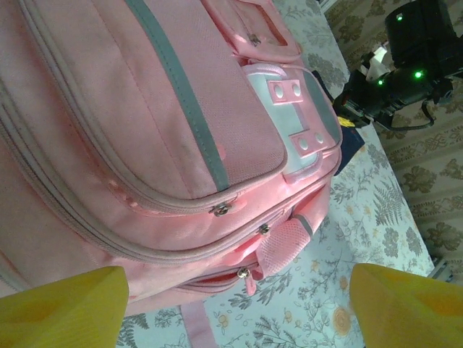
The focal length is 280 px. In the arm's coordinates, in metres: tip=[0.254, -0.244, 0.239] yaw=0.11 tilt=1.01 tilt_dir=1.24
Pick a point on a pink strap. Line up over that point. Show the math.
Pink strap: pixel (195, 318)
Spot straight below the gripper: (145, 288)
Offset right in the image ≈ 0.095 m
Offset up in the image ≈ -0.025 m
Image right, in the arm's axes = (cos(yaw), sin(yaw)) = (cos(0.11), sin(0.11)) = (0.994, 0.110)
Image up, in the arm's axes = (-sin(yaw), cos(yaw)) = (-0.110, 0.994)
Move = offset right * image right + offset up * image up = 0.095 * (0.994, 0.110) + (-0.025) * (-0.110, 0.994) = (0.097, -0.014) m
New position = tip + move = (0.254, -0.244) + (0.097, -0.014) = (0.351, -0.258) m
Distance to move = sqrt(0.097^2 + (-0.014)^2) = 0.098 m
Lined up before the move (within 0.02 m)? 0.098 >= 0.02, so no
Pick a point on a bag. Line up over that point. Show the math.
Bag: pixel (171, 134)
Spot straight below the gripper: (145, 288)
Offset right in the image ≈ -0.008 m (measured parallel to the ground, though from here the point appears right of the landing spot)
Offset up in the image ≈ 0.084 m
Image right, in the arm's axes = (cos(yaw), sin(yaw)) = (cos(0.11), sin(0.11)) = (0.994, 0.110)
Image up, in the arm's axes = (-sin(yaw), cos(yaw)) = (-0.110, 0.994)
Move = offset right * image right + offset up * image up = -0.008 * (0.994, 0.110) + 0.084 * (-0.110, 0.994) = (-0.017, 0.083) m
New position = tip + move = (0.254, -0.244) + (-0.017, 0.083) = (0.237, -0.161) m
Distance to move = sqrt((-0.017)^2 + 0.083^2) = 0.085 m
Lined up before the move (within 0.02 m)? 0.085 >= 0.02, so no
